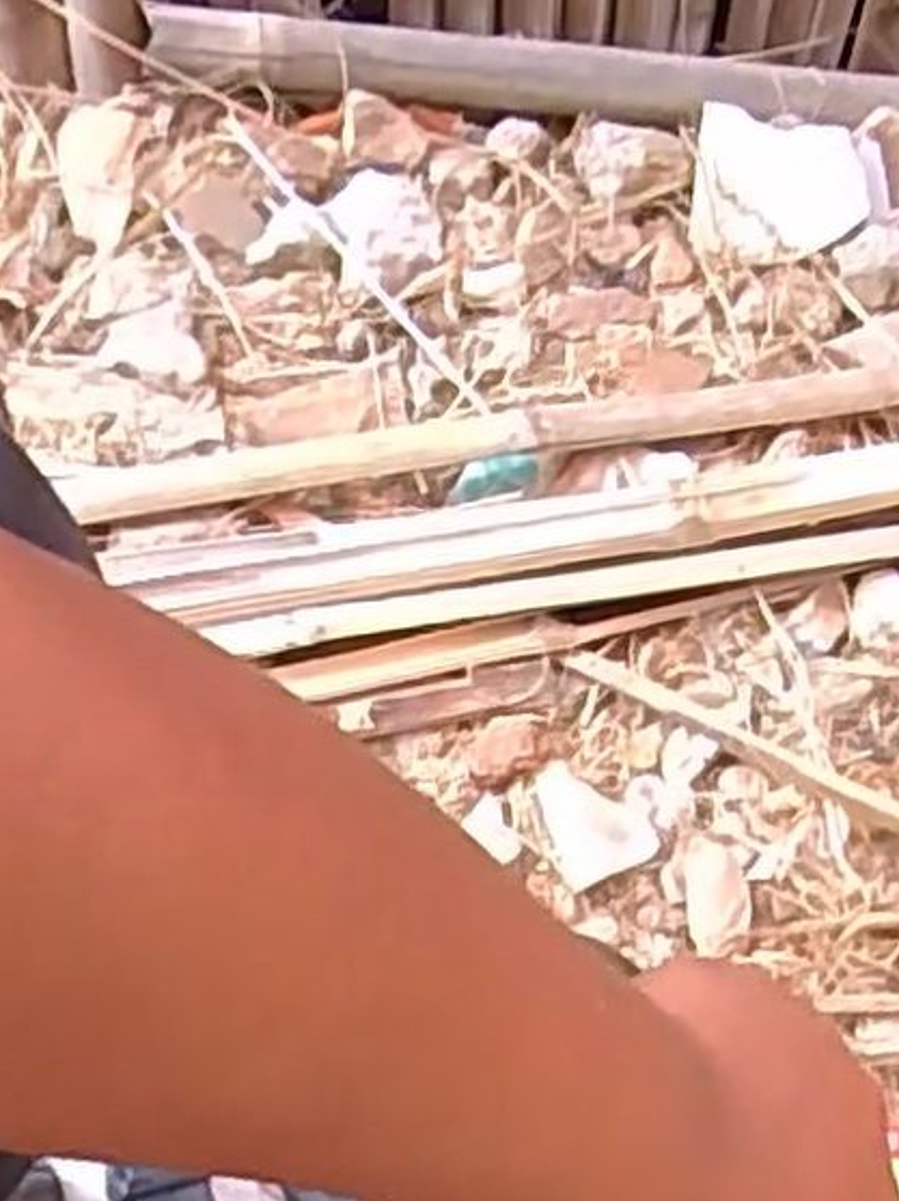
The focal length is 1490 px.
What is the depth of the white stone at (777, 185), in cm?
95.2
